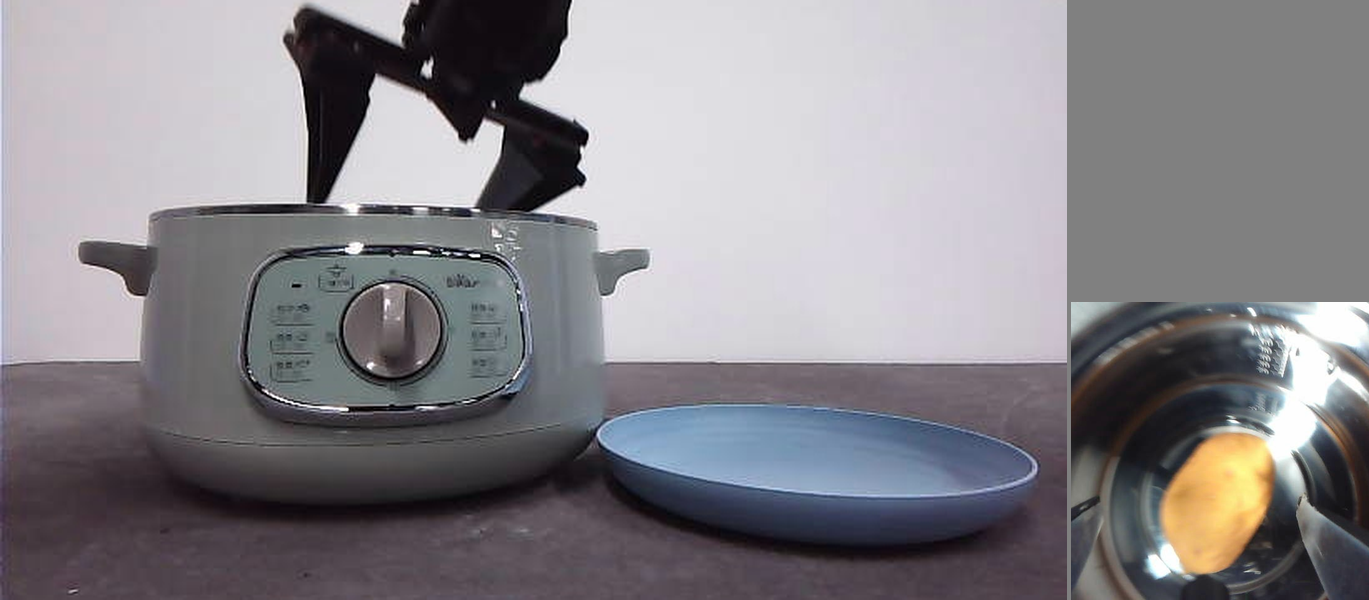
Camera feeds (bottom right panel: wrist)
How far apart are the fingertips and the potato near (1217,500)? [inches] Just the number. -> 0.8
